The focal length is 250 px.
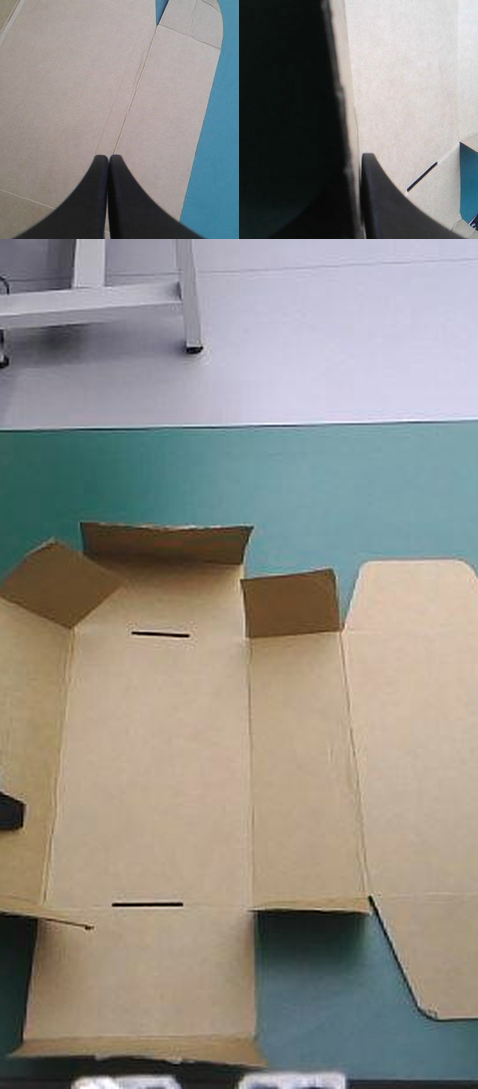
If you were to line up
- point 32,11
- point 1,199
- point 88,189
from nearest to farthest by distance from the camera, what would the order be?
point 88,189
point 1,199
point 32,11

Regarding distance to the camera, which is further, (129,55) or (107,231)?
(129,55)

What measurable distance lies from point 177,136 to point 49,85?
0.576 feet

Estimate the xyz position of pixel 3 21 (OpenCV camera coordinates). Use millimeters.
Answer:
(-148, -126, 304)

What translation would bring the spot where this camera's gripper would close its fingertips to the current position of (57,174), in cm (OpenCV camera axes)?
(-6.3, 3.5, 15.2)

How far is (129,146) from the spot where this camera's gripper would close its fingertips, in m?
0.184

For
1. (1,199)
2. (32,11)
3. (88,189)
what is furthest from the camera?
(32,11)

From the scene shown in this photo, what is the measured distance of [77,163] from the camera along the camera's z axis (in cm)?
28.3

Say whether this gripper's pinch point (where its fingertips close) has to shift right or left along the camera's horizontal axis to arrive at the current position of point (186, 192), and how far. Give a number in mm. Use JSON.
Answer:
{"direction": "right", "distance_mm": 87}

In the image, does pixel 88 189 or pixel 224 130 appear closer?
pixel 88 189

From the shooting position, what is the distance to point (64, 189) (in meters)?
0.273

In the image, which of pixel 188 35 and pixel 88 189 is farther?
pixel 188 35

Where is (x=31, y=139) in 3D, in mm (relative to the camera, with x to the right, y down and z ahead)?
(-100, 23, 278)

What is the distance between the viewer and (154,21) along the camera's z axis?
14.09 inches

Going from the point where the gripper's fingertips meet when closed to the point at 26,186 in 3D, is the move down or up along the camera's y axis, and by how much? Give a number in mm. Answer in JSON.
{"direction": "down", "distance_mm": 46}

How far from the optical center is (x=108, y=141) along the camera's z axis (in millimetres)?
300

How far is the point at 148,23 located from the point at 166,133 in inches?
6.32

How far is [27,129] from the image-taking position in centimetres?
28.0

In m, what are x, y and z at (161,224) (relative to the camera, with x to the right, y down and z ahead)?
(0.011, 0.028, 0.068)

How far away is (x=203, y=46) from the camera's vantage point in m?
0.367

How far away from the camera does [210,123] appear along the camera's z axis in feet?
1.120

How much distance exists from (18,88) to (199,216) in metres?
0.266

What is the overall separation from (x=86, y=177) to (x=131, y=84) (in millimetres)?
242

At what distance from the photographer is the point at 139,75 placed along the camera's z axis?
0.333m

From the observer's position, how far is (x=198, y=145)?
330 mm

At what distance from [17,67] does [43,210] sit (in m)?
0.169

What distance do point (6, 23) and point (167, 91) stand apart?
0.228 metres
